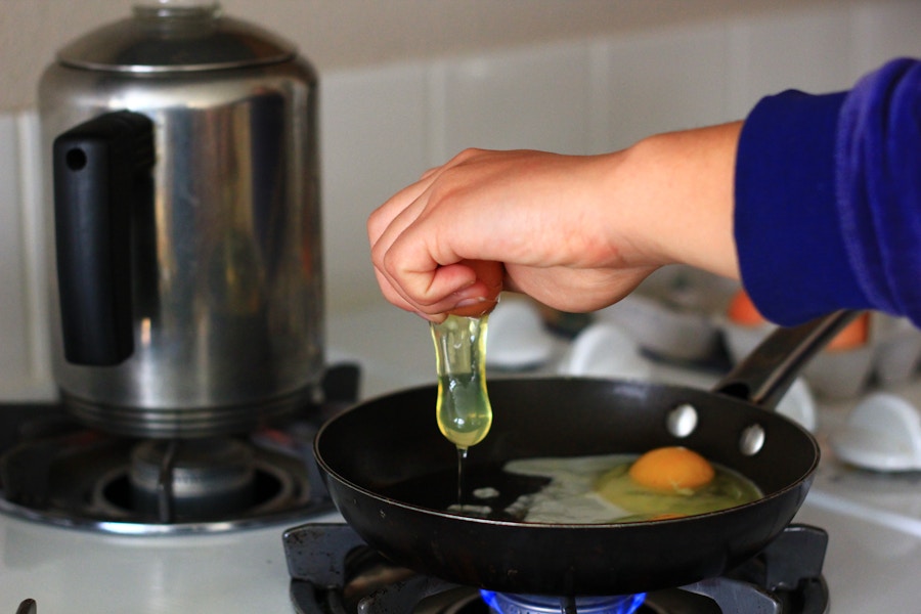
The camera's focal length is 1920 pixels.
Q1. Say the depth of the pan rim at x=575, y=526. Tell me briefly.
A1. Roughly 70.6 centimeters from the viewpoint.

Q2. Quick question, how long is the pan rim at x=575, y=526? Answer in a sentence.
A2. I make the pan rim at x=575, y=526 about 19.5 centimeters.

